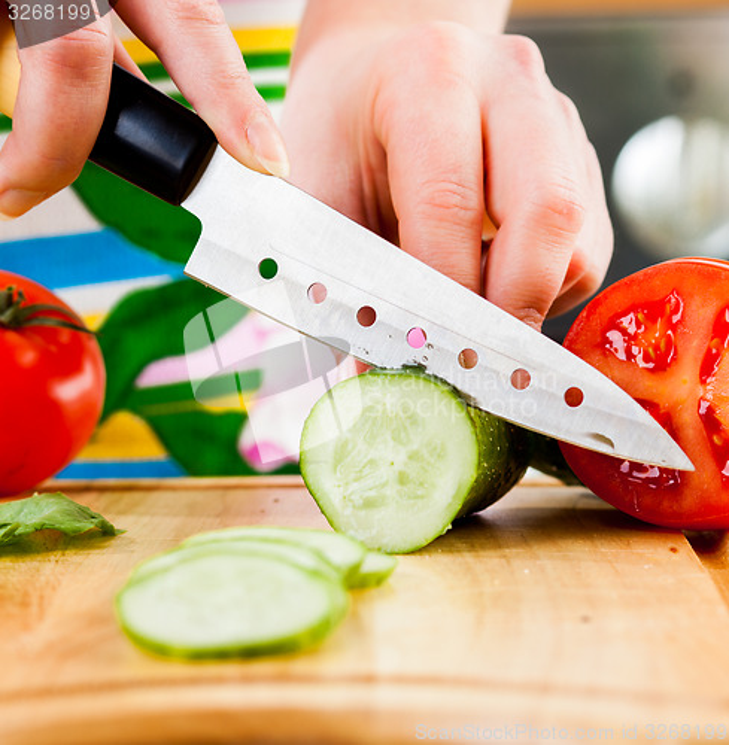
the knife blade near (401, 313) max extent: 12.9 cm
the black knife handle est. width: 2.2 cm
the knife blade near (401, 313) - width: 2.5 cm
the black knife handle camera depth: 33.0 cm
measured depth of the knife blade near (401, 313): 33.0 cm
